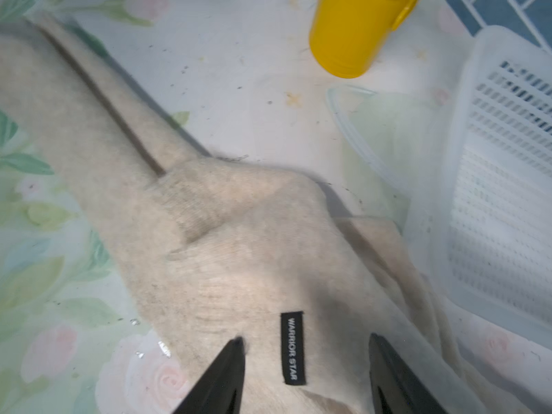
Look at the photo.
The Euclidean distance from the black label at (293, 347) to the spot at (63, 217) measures 23.0 cm.
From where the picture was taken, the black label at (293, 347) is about 14.7 cm away.
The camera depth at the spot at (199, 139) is 26.1 cm.
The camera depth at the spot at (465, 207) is 28.6 cm.
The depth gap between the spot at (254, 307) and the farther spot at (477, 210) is 12.7 cm.
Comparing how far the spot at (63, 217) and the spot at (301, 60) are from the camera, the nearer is the spot at (63, 217).
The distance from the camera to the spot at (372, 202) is 27.2 cm.
